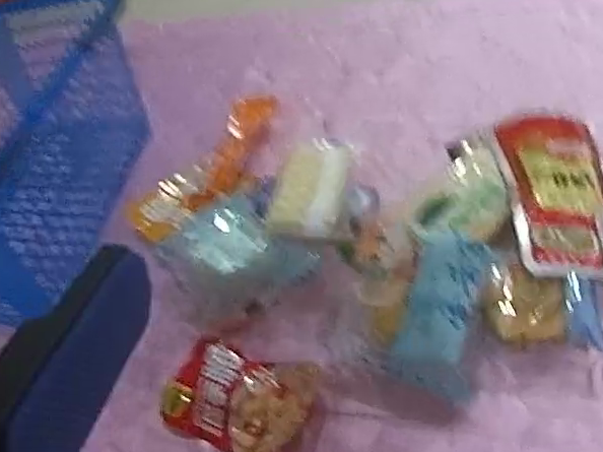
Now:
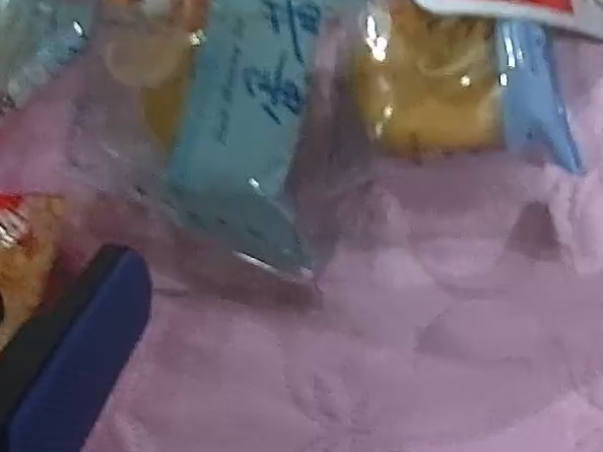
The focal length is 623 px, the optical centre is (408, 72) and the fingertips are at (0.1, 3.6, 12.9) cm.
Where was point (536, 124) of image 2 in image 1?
[585, 328]
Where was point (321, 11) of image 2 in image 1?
[477, 272]
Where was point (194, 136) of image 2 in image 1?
[407, 334]
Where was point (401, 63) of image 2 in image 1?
[514, 296]
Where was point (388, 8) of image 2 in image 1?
[507, 266]
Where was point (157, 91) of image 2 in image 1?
[385, 310]
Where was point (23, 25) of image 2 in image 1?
[271, 261]
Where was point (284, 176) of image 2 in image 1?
[459, 356]
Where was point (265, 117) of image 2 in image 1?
[451, 326]
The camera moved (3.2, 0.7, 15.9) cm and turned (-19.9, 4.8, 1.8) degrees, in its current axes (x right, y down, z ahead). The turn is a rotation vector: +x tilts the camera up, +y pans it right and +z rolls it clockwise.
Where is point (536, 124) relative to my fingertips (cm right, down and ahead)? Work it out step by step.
Same point in image 1: (585, 328)
Lens distortion: too large to triangulate
Estimated depth: about 15.6 cm
Right of the camera = (x - centre x) * depth / focal length = (536 - 408) * 15.6 / 623 = 3.2 cm
Down from the camera = (y - centre y) * depth / focal length = (124 - 72) * 15.6 / 623 = 1.3 cm
From the fingertips = (right, down, depth) - fingertips = (3.2, 1.3, 15.6) - (0.1, 3.6, 12.9) = (3.1, -2.3, 2.7) cm
Between the fingers? no
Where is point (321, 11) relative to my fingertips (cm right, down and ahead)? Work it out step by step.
Same point in image 1: (477, 272)
Lens distortion: small
Corrected for the turn = (477, 272) rotated by (19.9, -4.8, -1.8) degrees = (425, 47)
Shift in x = 425 - 321 = 104 px
Pixels from centre = 425 - 408 = 17 px
Depth = (focal length * move right - pixels from centre * move ahead) / shift = (623 * 3.2 - 17 * 15.9) / 104 = (1993.6 - 270.3) / 104 = 1723.3 / 104 = 16.6 cm
Right of the camera = (x - centre x) * depth / focal length = (321 - 408) * 16.6 / 623 = -2.3 cm
Down from the camera = (y - centre y) * depth / focal length = (11 - 72) * 16.6 / 623 = -1.6 cm
From the fingertips = (right, down, depth) - fingertips = (-2.3, -1.6, 16.6) - (0.1, 3.6, 12.9) = (-2.4, -5.2, 3.7) cm
Between the fingers? no
